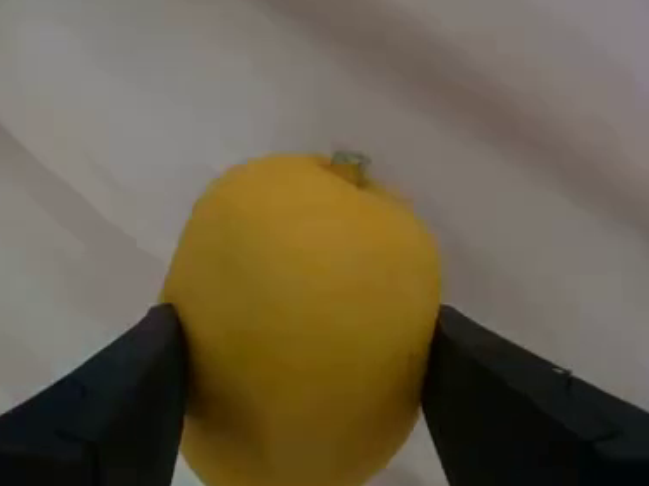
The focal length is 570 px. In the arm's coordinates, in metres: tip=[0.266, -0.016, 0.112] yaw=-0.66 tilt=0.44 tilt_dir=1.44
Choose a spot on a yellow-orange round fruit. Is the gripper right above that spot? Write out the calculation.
Yellow-orange round fruit: at (302, 331)
Where the gripper would land: (307, 325)
Gap right in the image ≈ 0.002 m
Gap up in the image ≈ 0.002 m
Image right, in the arm's axes = (cos(yaw), sin(yaw)) = (cos(-0.66), sin(-0.66)) = (0.790, -0.613)
Image up, in the arm's axes = (-sin(yaw), cos(yaw)) = (0.613, 0.790)
Move = gap right · image right + gap up · image up = 0.002 · (0.790, -0.613) + 0.002 · (0.613, 0.790) = (0.003, 0.000) m
Goal = tip + move = (0.266, -0.016) + (0.003, 0.000) = (0.269, -0.016) m
Length of the move = √(0.003² + 0.000²) = 0.003 m
Lined up (within 0.02 m)? 0.003 < 0.02, so yes
